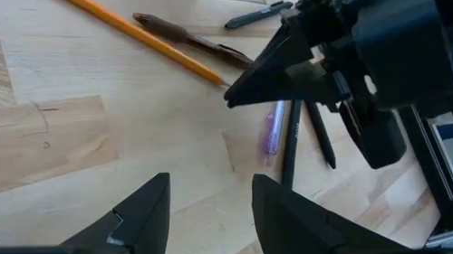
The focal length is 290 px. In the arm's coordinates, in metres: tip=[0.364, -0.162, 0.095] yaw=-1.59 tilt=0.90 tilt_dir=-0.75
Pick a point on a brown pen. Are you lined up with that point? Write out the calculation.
Brown pen: pixel (162, 28)
Where the gripper would land, going straight down: (107, 198)
Offset right in the picture ≈ 0.038 m
Offset up in the picture ≈ 0.136 m
Picture right, in the arm's axes = (cos(yaw), sin(yaw)) = (cos(-1.59), sin(-1.59)) = (-0.019, -1.000)
Picture up, in the arm's axes = (-sin(yaw), cos(yaw)) = (1.000, -0.019)
Move = offset right · picture right + offset up · picture up = 0.038 · (-0.019, -1.000) + 0.136 · (1.000, -0.019) = (0.135, -0.041) m
New position = tip + move = (0.364, -0.162) + (0.135, -0.041) = (0.499, -0.203) m
Distance to move = √(0.135² + (-0.041)²) = 0.141 m
Lined up (within 0.02 m)? 0.141 ≥ 0.02, so no
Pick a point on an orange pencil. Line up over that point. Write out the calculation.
Orange pencil: pixel (139, 33)
Where the gripper would land, going straight down: (107, 198)
Offset right in the picture ≈ 0.018 m
Offset up in the picture ≈ 0.121 m
Picture right, in the arm's axes = (cos(yaw), sin(yaw)) = (cos(-1.59), sin(-1.59)) = (-0.019, -1.000)
Picture up, in the arm's axes = (-sin(yaw), cos(yaw)) = (1.000, -0.019)
Move = offset right · picture right + offset up · picture up = 0.018 · (-0.019, -1.000) + 0.121 · (1.000, -0.019) = (0.121, -0.020) m
New position = tip + move = (0.364, -0.162) + (0.121, -0.020) = (0.485, -0.182) m
Distance to move = √(0.121² + (-0.020)²) = 0.123 m
Lined up to begin with (within 0.02 m)? 0.123 ≥ 0.02, so no
